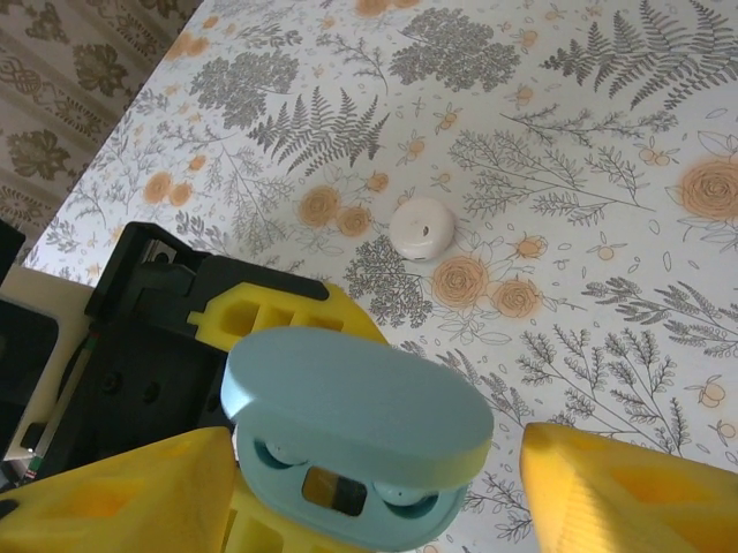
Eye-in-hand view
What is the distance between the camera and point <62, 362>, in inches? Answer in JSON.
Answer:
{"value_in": 5.1}
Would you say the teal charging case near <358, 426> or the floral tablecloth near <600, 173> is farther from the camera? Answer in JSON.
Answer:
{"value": "floral tablecloth"}
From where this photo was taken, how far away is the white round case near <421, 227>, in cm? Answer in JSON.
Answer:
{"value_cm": 33.0}
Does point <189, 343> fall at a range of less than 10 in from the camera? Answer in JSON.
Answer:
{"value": true}
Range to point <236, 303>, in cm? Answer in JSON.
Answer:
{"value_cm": 12.8}
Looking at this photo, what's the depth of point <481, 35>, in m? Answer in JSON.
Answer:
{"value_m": 0.398}
